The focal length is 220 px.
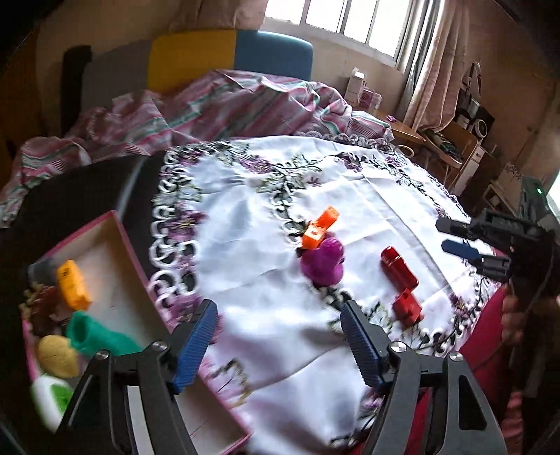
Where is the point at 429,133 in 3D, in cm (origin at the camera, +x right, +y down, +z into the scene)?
(120.8, -88.6, 123.1)

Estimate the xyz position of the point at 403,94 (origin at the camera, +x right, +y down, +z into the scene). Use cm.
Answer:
(100.8, -120.8, 119.1)

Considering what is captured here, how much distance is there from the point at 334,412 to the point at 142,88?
113.1 cm

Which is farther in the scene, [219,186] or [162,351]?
[219,186]

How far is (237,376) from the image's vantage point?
164mm

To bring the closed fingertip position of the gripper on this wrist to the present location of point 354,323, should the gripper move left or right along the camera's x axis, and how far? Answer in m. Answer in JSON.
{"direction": "right", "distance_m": 0.038}

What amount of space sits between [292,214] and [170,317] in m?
0.225

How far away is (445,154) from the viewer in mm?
1173

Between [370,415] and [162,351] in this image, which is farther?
[370,415]

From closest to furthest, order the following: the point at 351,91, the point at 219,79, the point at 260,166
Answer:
the point at 260,166
the point at 219,79
the point at 351,91

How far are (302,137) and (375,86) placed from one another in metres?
1.255

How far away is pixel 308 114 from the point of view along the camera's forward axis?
21.96 inches

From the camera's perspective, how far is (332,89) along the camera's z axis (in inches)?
22.97

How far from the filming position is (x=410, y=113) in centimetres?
116.5

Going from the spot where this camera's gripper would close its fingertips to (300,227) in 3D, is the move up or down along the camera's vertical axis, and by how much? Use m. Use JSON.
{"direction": "up", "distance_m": 0.060}

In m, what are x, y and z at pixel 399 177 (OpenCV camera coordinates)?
(0.337, -0.188, 0.510)

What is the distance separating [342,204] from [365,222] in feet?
0.169

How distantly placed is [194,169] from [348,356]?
15.06 inches

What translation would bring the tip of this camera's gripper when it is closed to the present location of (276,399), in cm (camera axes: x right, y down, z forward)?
(-0.1, 10.2, 2.3)

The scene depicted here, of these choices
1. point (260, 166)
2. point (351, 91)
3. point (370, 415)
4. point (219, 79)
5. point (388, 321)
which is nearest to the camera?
point (370, 415)

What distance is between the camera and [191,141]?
0.543 metres

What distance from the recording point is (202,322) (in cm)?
9.4

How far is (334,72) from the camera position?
1.012 meters

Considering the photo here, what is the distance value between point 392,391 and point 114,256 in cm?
29.7

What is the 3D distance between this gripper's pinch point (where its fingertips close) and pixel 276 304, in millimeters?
98

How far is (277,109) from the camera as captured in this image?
542 millimetres

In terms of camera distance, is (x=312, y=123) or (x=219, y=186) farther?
(x=312, y=123)
